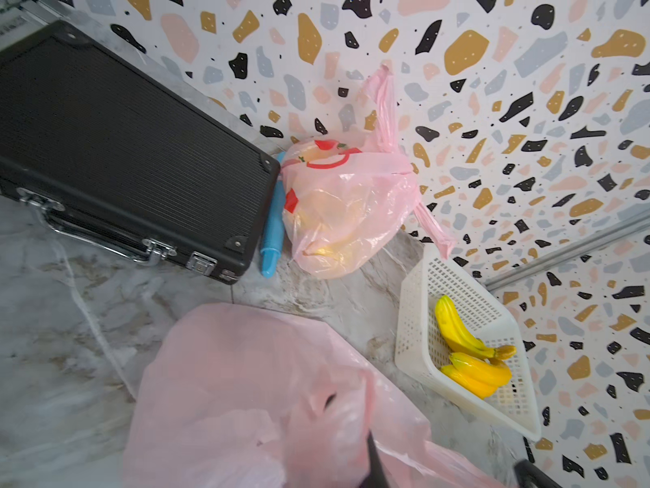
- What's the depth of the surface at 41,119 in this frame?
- About 29.4 cm
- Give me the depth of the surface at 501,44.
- About 41.9 cm
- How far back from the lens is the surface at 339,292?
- About 49.5 cm
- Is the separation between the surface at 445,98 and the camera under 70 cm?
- Yes
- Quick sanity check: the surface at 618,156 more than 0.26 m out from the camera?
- Yes
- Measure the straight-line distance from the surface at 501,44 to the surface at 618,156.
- About 36.4 cm
